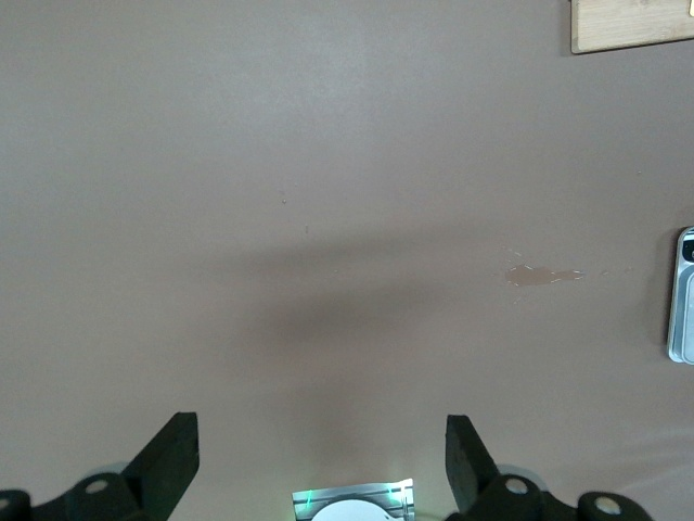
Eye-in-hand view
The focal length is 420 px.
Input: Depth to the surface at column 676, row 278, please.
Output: 0.583 meters
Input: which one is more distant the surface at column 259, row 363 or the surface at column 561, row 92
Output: The surface at column 259, row 363
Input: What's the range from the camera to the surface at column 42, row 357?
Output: 0.598 meters
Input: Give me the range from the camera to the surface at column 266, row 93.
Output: 0.513 meters
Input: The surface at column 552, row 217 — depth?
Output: 0.568 meters
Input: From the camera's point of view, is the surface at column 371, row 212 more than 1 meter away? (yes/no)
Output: No
